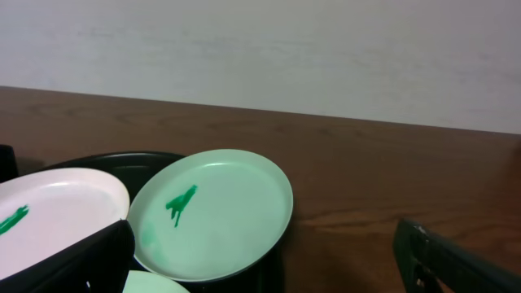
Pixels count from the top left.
Q1. Is the white plate at (57, 215) to your left, gripper-wise? Answer yes or no.
A1. yes

Q2. Along the direction of approach, how far does the back mint plate at (212, 212) lie ahead of the tips (centimetres)?
A2. 17.4

Q3. With 23 cm more along my pointing direction, would I still be short of the white plate at (57, 215)? Answer yes or no.
A3. no

Q4. If I wanted my jaws lined up with the back mint plate at (212, 212), how far would I slide sideways (centimetres)?
A4. left: 5.4

